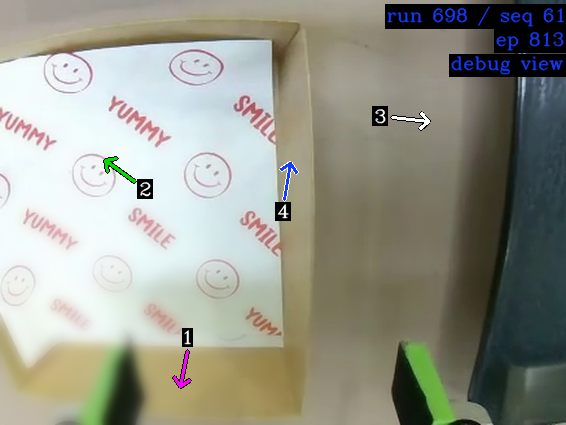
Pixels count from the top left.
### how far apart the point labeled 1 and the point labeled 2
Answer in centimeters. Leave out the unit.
9.8

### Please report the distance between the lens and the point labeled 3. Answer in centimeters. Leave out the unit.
16.8

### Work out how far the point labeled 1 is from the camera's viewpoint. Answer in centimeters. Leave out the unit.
18.6

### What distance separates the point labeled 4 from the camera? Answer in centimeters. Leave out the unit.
17.1

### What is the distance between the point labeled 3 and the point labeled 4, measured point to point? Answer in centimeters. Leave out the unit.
5.4

